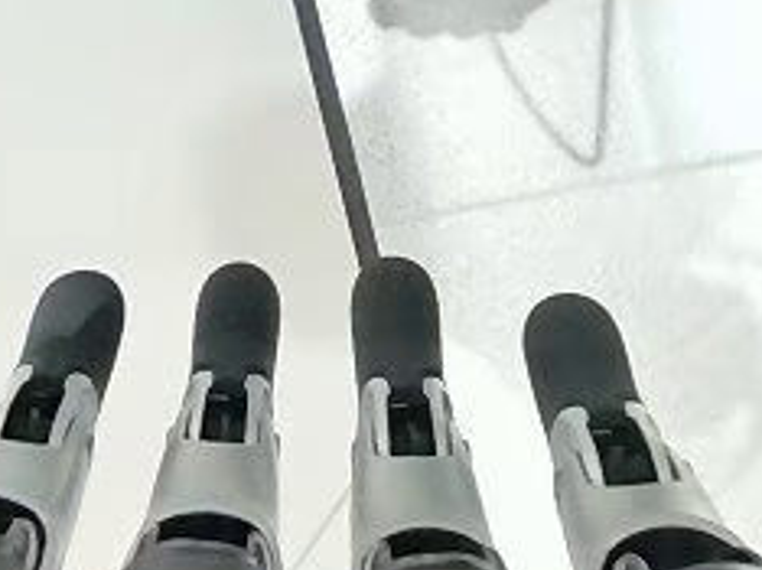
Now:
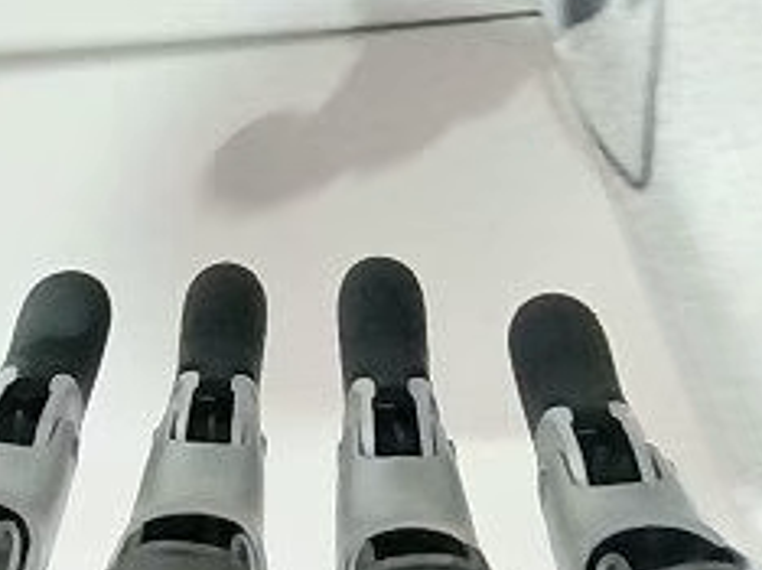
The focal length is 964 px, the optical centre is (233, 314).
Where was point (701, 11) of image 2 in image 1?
out of view
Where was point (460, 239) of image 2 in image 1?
out of view
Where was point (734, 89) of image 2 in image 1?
out of view
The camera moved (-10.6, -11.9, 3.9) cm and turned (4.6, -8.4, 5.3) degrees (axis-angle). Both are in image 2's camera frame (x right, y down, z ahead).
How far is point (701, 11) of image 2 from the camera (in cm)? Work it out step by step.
Match in image 1: out of view, so can't triangulate
Depth by eye ≈ 47.8 cm
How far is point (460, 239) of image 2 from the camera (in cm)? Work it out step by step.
Match in image 1: out of view, so can't triangulate
Depth by eye ≈ 31.3 cm
